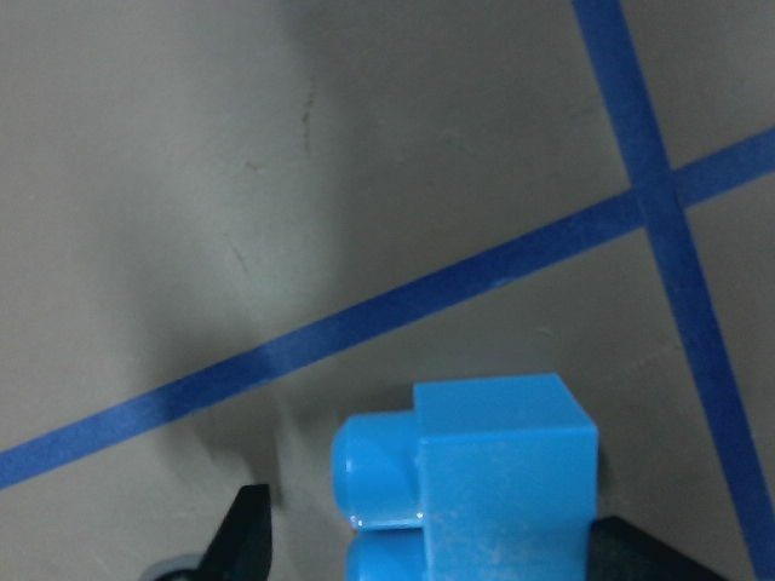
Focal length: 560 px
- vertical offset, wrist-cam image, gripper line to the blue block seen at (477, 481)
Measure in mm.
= 21 up
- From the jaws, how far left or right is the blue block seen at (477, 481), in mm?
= 7 right
